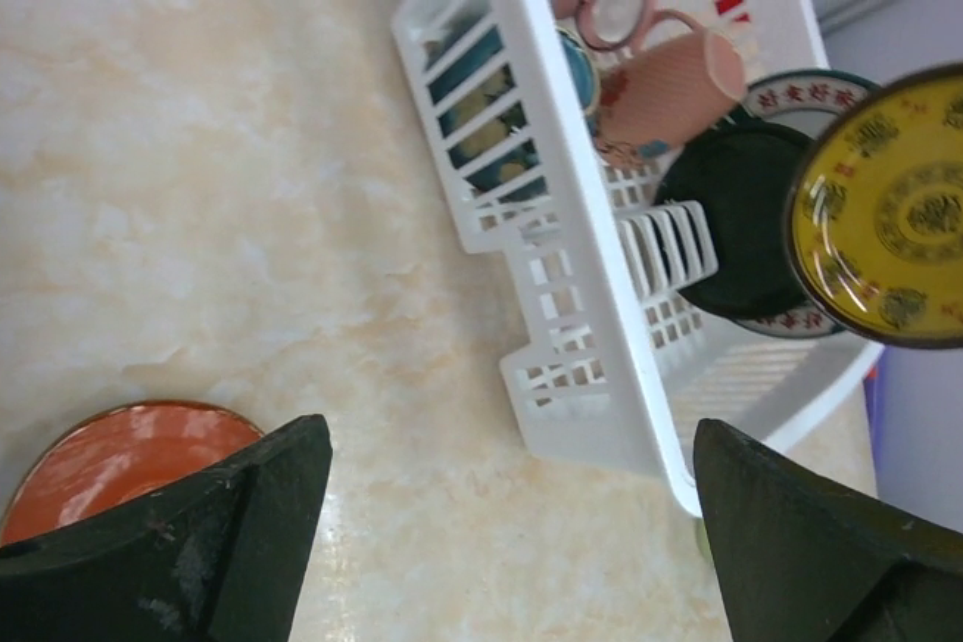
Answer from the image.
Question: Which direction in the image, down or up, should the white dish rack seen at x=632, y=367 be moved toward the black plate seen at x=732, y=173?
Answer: Up

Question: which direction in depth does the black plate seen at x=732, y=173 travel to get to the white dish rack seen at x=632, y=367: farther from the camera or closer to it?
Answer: Closer

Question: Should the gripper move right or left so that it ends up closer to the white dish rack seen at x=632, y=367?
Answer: Right

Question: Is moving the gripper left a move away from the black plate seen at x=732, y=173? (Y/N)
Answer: Y

